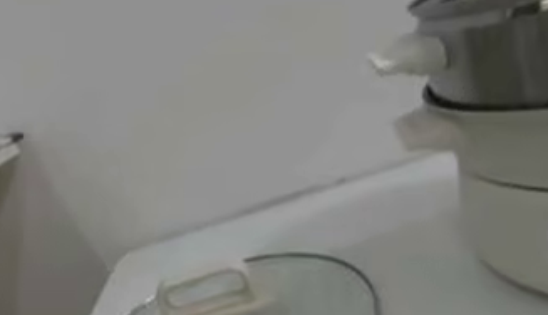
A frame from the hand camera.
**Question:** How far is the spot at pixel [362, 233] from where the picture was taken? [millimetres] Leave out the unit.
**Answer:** 610

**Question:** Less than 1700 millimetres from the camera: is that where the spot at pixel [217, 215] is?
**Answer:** yes

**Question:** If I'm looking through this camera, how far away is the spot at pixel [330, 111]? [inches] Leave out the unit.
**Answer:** 30.1

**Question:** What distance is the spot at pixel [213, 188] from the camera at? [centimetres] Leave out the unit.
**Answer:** 78.1

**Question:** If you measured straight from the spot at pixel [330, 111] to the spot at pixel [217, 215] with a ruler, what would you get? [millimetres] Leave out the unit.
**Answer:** 213

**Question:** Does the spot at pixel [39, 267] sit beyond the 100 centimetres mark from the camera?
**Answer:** no

